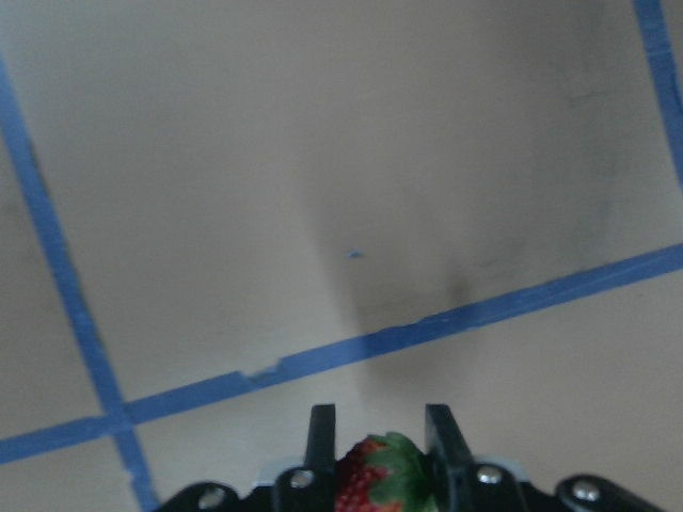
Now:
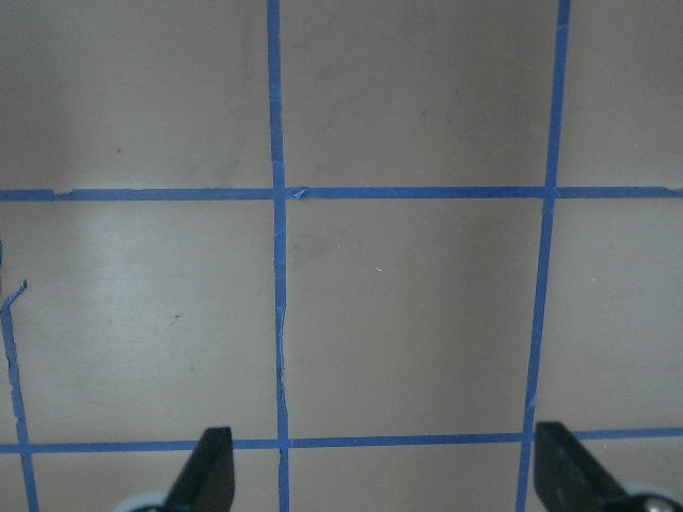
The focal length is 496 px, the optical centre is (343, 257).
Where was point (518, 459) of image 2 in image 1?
out of view
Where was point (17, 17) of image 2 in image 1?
[95, 41]
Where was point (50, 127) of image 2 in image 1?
[205, 244]
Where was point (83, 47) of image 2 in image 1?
[238, 61]
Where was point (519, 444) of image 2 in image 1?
out of view
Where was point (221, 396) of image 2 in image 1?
out of view
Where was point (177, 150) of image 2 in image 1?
[472, 218]
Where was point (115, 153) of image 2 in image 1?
[346, 259]
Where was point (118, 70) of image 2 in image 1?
[319, 88]
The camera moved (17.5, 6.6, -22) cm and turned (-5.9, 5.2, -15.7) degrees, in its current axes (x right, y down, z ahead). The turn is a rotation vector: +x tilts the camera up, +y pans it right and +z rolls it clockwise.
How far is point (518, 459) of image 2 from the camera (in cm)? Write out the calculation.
Same point in image 1: out of view, so can't triangulate
Depth ≈ 48.8 cm
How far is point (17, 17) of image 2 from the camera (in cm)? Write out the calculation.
Same point in image 1: (95, 41)
Lens distortion: small
With the camera's turn undone = (95, 41) rotated by (5.9, -5.2, 15.7) degrees = (103, -108)
Disparity in y = -108 − 17 = -125 px
Pixels from centre = -108 − 257 = -365 px
Depth = (focal length × move down − pixels from centre × move ahead) ÷ disparity = (496 × 6.6 − (-365) × (-22)) ÷ (-125) = (3273.6 − 8030) ÷ (-125) = -4756.4 ÷ (-125) = 38.1 cm
